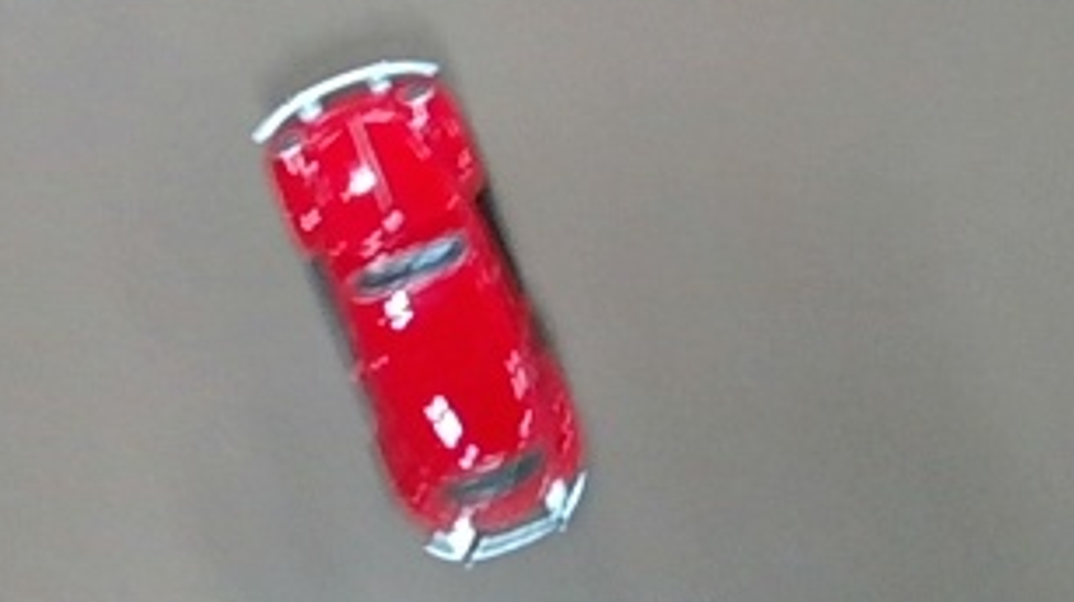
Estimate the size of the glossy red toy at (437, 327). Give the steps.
True size ≈ 12.0 cm
Endpoints: (337, 74), (522, 543)
Apparent size = √((522 - 337)² + (543 - 74)²) = 504 px
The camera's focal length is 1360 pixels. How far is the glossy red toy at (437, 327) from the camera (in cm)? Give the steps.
Depth = focal length · true size / apparent size = 1360 · 12.0 / 504 = 32.4 cm
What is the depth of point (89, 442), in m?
0.324
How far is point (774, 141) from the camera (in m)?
0.327
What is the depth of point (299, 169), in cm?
30.6
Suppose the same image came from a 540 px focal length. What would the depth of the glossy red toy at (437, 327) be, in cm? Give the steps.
Depth = focal length · true size / apparent size = 540 · 12.0 / 504 = 12.9 cm
